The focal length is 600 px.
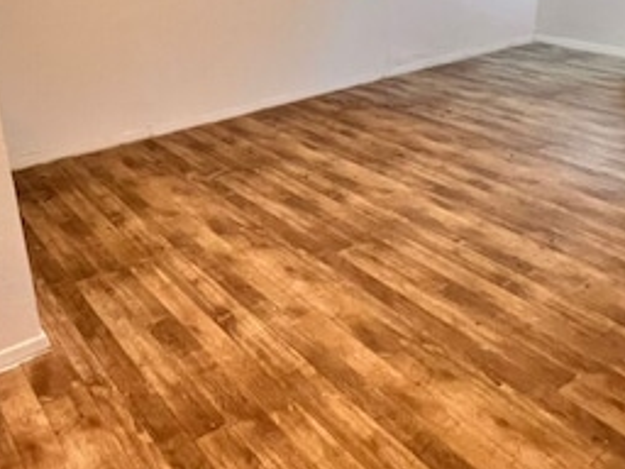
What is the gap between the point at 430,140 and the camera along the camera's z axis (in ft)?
12.6

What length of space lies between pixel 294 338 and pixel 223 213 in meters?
0.95

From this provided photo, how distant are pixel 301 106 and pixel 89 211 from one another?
6.56 feet

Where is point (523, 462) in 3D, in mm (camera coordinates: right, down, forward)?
(536, 571, 1832)

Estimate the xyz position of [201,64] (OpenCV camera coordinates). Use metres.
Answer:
(-0.77, -1.17, 3.89)

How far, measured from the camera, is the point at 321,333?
2227 mm

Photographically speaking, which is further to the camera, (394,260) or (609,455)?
(394,260)

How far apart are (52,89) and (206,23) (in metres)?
1.11

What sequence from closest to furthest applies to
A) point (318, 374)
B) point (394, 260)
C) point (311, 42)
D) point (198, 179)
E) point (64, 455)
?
1. point (64, 455)
2. point (318, 374)
3. point (394, 260)
4. point (198, 179)
5. point (311, 42)

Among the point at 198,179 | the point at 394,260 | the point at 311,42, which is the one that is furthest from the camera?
the point at 311,42

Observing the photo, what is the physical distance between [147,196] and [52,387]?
4.33 feet

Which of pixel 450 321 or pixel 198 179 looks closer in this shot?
pixel 450 321

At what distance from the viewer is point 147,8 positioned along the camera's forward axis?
11.4ft

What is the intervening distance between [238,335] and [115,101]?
2089 millimetres

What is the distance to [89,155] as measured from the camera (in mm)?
3569

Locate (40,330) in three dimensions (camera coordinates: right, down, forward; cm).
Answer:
(-95, 31, 206)

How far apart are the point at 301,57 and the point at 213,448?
10.7 feet

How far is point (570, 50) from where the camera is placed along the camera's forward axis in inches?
228

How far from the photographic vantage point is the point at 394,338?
2230 millimetres

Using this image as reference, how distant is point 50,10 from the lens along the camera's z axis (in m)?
3.12

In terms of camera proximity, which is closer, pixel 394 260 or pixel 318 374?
pixel 318 374

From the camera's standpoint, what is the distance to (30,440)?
177cm

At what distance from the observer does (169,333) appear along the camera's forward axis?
219 centimetres
